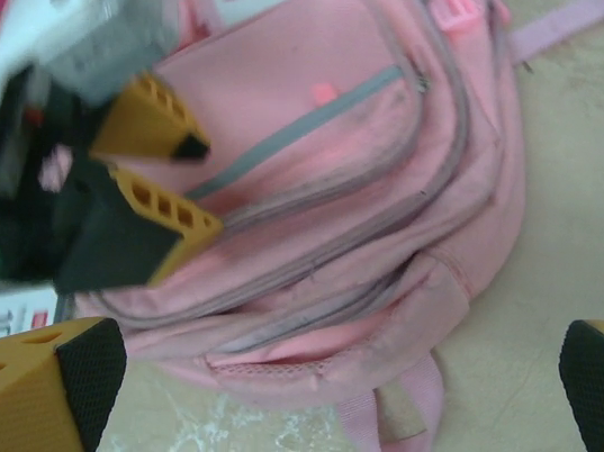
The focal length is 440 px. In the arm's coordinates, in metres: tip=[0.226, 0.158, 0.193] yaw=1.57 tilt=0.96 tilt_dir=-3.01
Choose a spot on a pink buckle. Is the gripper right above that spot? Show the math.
Pink buckle: at (454, 8)
Going straight down, the gripper lands at: (397, 376)
Offset right in the picture: about 0.052 m
Offset up in the picture: about 0.223 m
Picture right, in the arm's axes = (cos(yaw), sin(yaw)) = (cos(1.57), sin(1.57)) = (0.001, 1.000)
Picture up, in the arm's axes = (-sin(yaw), cos(yaw)) = (-1.000, 0.001)
Move = offset right * picture right + offset up * picture up = 0.052 * (0.001, 1.000) + 0.223 * (-1.000, 0.001) = (-0.223, 0.052) m
Target = tip + move = (0.226, 0.158) + (-0.223, 0.052) = (0.003, 0.210) m
Length of the move = sqrt((-0.223)^2 + 0.052^2) = 0.229 m
Lined up (within 0.02 m)? 0.229 >= 0.02, so no
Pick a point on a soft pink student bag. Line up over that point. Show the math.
Soft pink student bag: at (346, 57)
Going straight down, the gripper lands at: (397, 376)
Offset right in the picture: about -0.017 m
Offset up in the picture: about 0.175 m
Picture right, in the arm's axes = (cos(yaw), sin(yaw)) = (cos(1.57), sin(1.57)) = (0.001, 1.000)
Picture up, in the arm's axes = (-sin(yaw), cos(yaw)) = (-1.000, 0.001)
Move = offset right * picture right + offset up * picture up = -0.017 * (0.001, 1.000) + 0.175 * (-1.000, 0.001) = (-0.175, -0.017) m
Target = tip + move = (0.226, 0.158) + (-0.175, -0.017) = (0.051, 0.141) m
Length of the move = sqrt((-0.175)^2 + (-0.017)^2) = 0.176 m
Lined up to begin with (within 0.02 m)? 0.176 >= 0.02, so no
